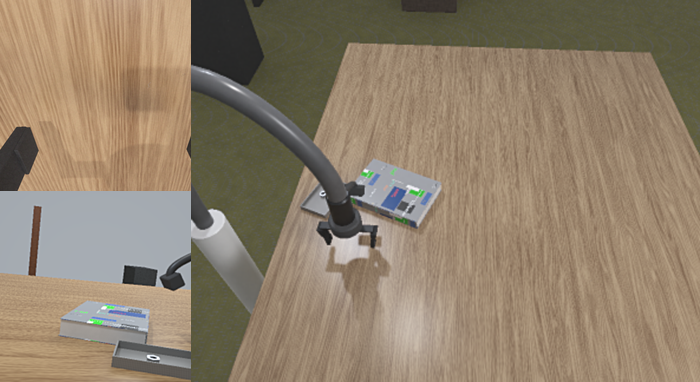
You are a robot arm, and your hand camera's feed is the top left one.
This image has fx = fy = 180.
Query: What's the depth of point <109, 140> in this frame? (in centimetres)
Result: Estimated at 13.8 cm.
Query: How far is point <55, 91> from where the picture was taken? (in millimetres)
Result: Approximately 116 mm.
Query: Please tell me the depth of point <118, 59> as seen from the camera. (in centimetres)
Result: Depth: 10.1 cm.
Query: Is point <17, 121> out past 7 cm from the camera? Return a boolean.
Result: true
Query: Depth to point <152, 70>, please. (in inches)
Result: Its depth is about 4.1 in.
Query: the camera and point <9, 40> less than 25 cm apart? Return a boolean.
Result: true
